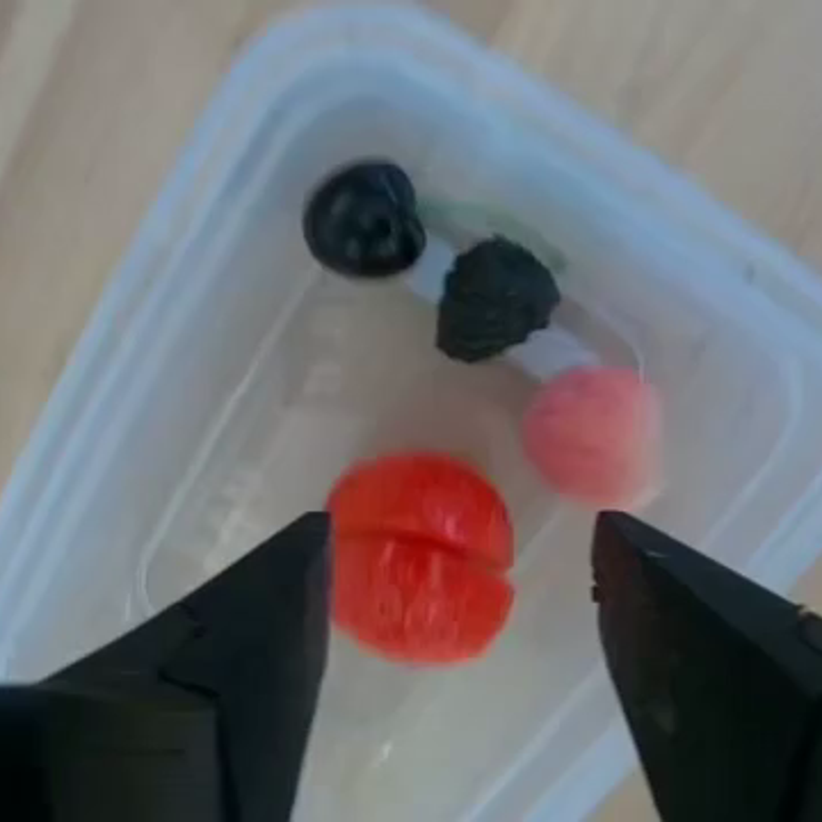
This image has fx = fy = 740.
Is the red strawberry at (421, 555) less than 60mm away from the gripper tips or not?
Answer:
Yes
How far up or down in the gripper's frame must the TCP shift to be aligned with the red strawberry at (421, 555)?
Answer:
21mm down
